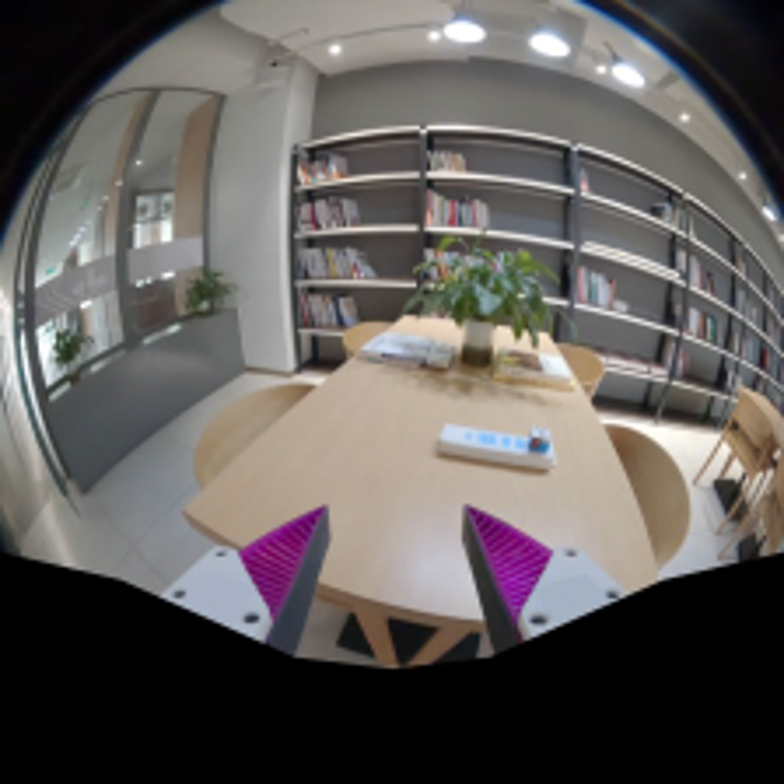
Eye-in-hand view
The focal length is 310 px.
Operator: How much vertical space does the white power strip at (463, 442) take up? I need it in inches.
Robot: I'd say 1.3 inches.
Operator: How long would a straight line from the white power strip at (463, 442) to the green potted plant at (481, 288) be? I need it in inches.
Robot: It's about 14.9 inches.
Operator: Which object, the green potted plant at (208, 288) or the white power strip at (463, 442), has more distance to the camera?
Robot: Probably the green potted plant.
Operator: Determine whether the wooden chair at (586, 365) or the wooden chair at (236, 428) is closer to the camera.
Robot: It looks like the wooden chair at (236, 428) is nearer.
